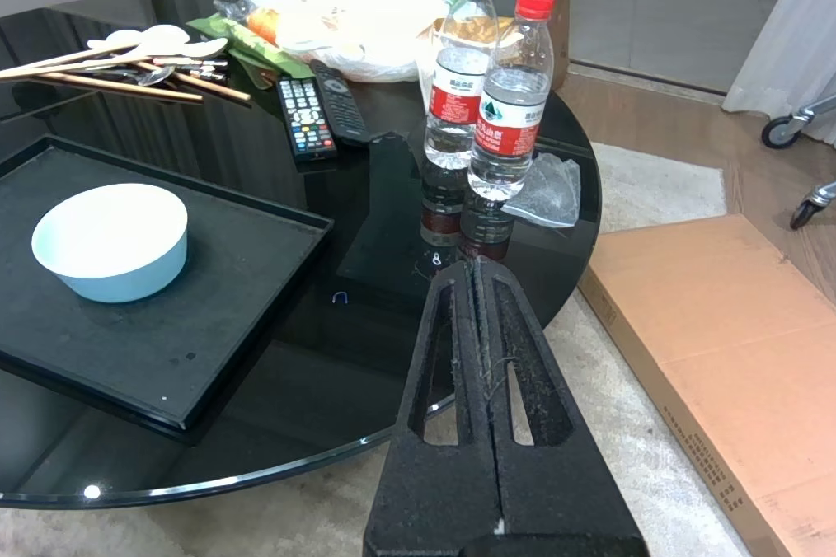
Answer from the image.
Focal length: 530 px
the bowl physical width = 0.124 metres
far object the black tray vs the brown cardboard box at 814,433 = The brown cardboard box
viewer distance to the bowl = 0.491 metres
